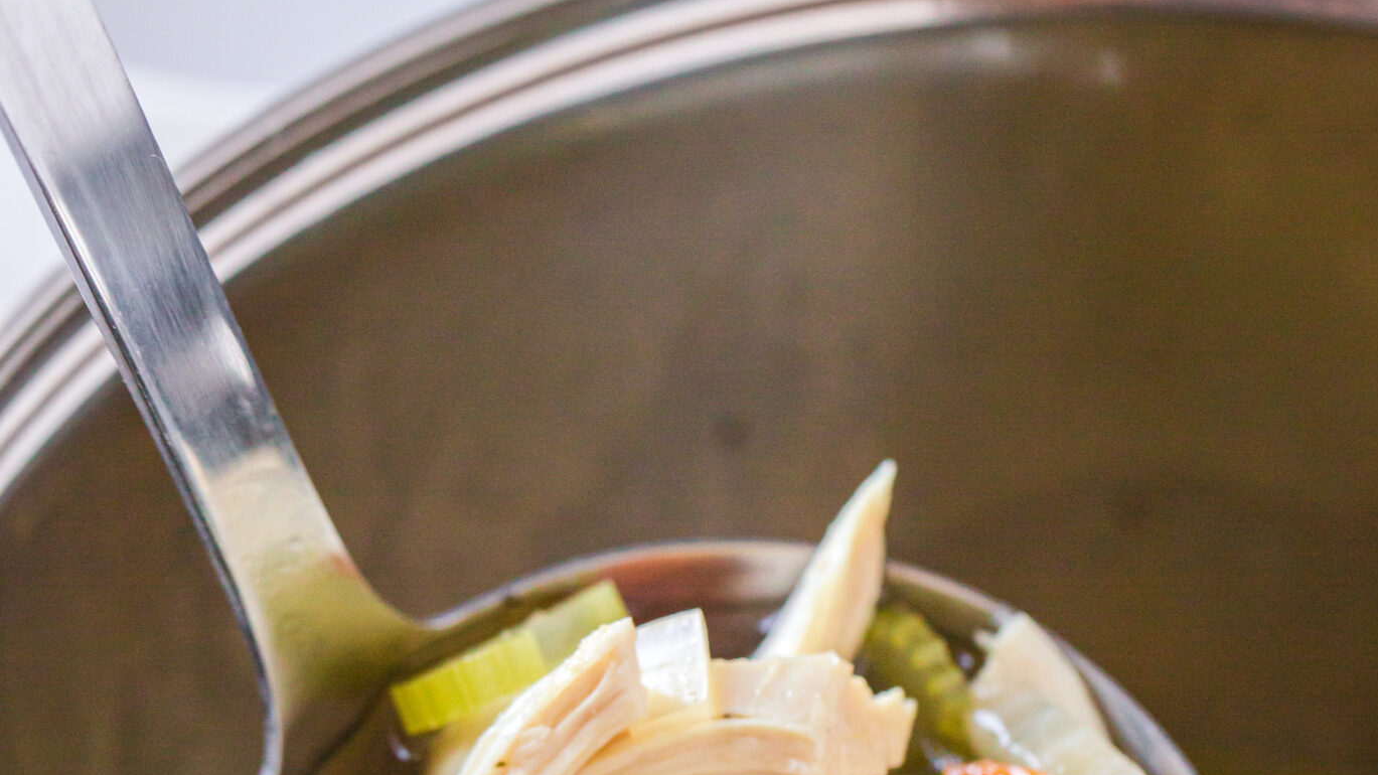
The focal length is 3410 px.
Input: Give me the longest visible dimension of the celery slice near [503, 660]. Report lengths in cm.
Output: 2.1 centimeters.
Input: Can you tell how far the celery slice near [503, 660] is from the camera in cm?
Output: 27.7 centimeters.
